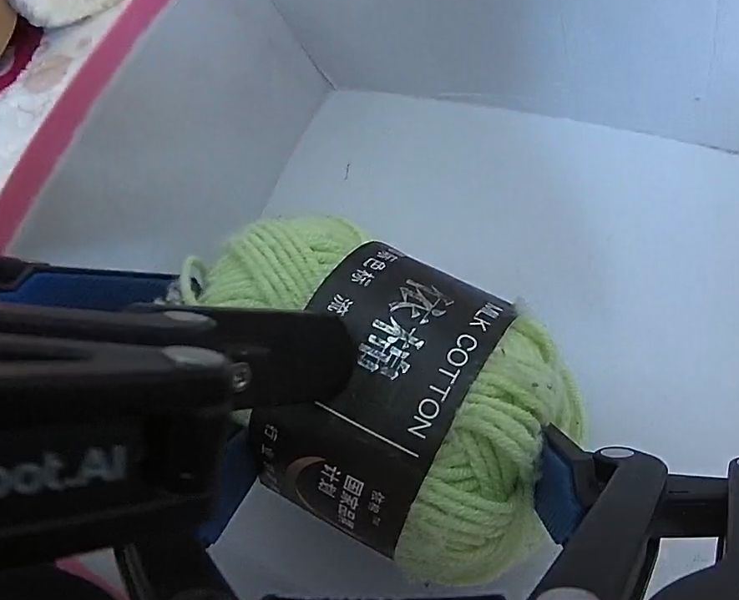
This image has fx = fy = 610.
Question: Pick the nearer of the spot at pixel (663, 155) and the spot at pixel (400, 277).
[a] the spot at pixel (663, 155) [b] the spot at pixel (400, 277)
Answer: b

Question: Estimate how far from the lens the spot at pixel (341, 409) is.
[a] 65 millimeters [b] 118 millimeters
Answer: b

Question: Estimate the distance from the camera to the spot at pixel (491, 419).
[a] 78 millimeters [b] 115 millimeters
Answer: b

